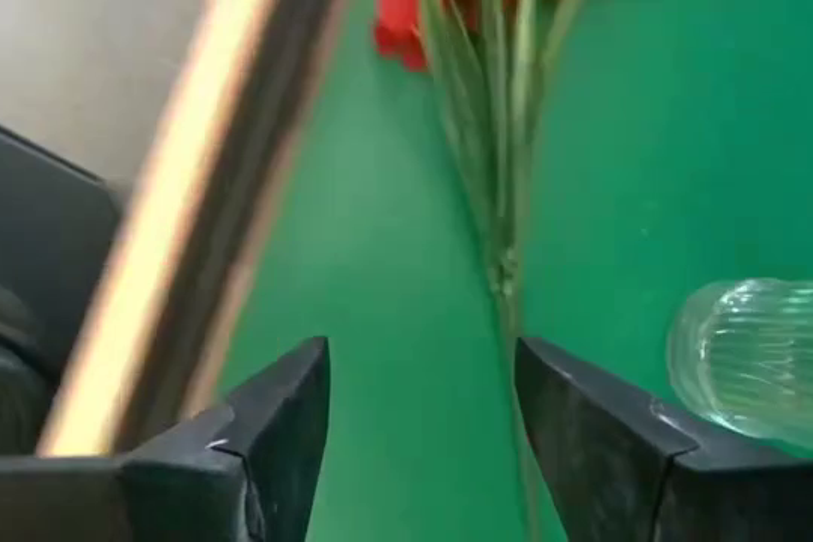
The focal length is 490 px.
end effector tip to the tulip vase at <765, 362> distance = 17.6 centimeters.
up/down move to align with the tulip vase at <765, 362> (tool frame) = Down: 4.7 centimeters.
